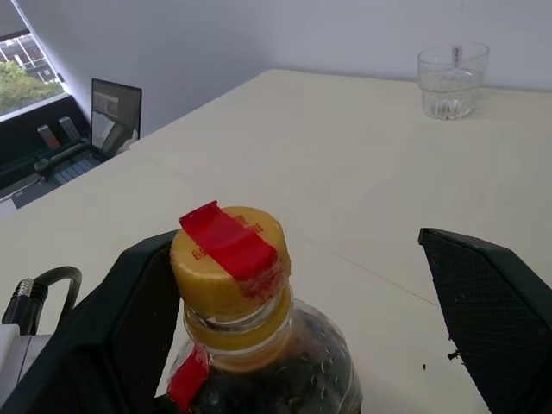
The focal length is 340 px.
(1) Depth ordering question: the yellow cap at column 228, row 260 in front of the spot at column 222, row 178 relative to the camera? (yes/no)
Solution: Yes
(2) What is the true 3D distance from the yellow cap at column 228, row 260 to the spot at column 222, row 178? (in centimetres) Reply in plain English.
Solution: The straight-line distance between the yellow cap at column 228, row 260 and the spot at column 222, row 178 is 39.8 cm.
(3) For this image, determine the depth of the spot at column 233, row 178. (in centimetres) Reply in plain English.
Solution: From the viewpoint of this photo, the spot at column 233, row 178 is 45.9 cm away.
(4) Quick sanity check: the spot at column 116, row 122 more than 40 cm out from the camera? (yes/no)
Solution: Yes
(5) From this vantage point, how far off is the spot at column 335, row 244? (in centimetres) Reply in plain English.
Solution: The distance from the camera to the spot at column 335, row 244 is 32.1 cm.
